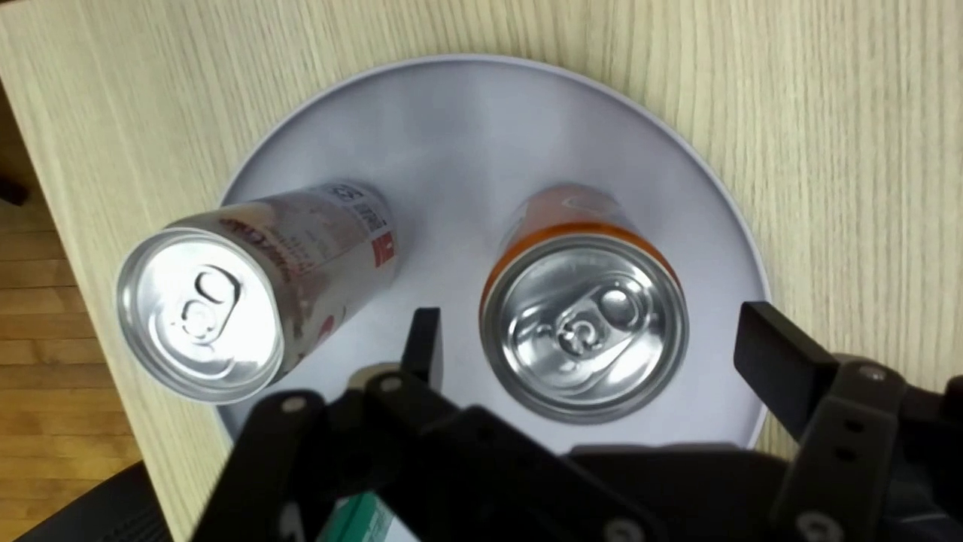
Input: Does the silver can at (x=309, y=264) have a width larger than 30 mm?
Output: yes
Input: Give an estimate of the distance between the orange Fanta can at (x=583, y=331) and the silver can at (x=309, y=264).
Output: 86 mm
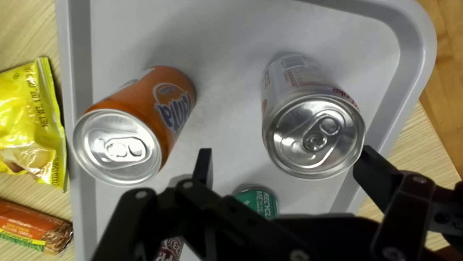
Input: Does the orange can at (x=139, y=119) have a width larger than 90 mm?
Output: no
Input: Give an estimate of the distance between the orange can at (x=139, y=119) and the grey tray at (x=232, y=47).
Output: 115 mm
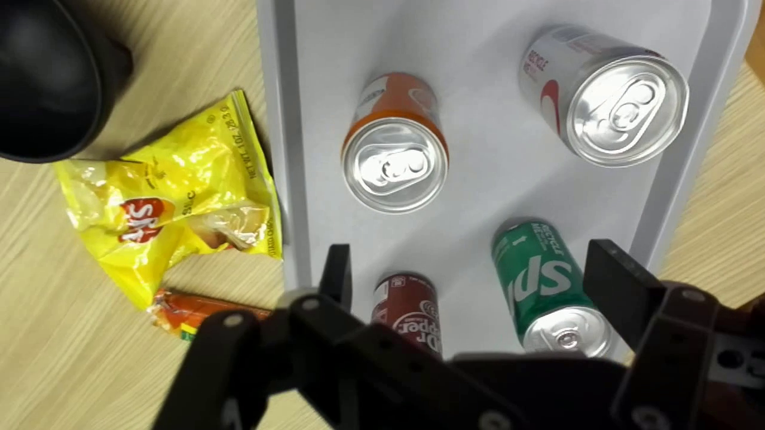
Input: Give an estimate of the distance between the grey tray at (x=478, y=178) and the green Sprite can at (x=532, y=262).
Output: 76 mm
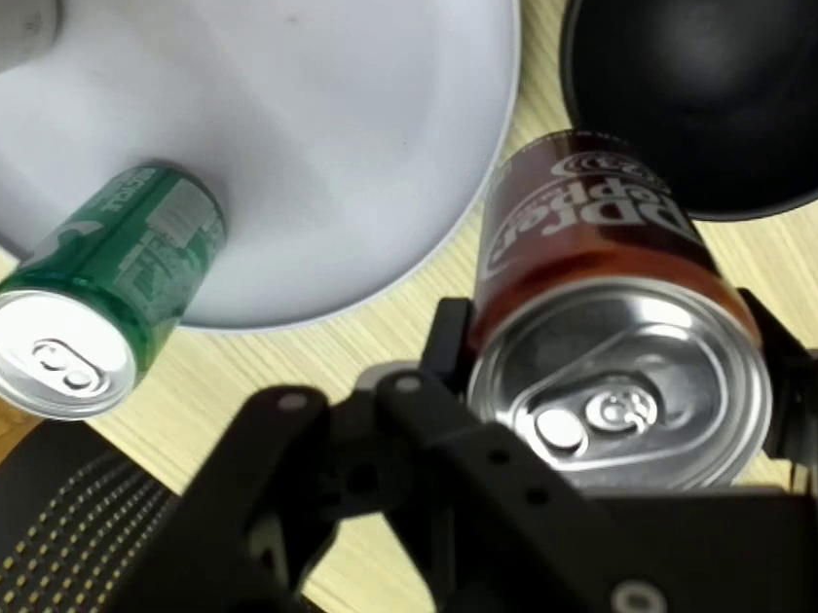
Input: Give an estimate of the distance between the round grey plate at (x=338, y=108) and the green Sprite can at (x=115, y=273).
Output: 111 mm
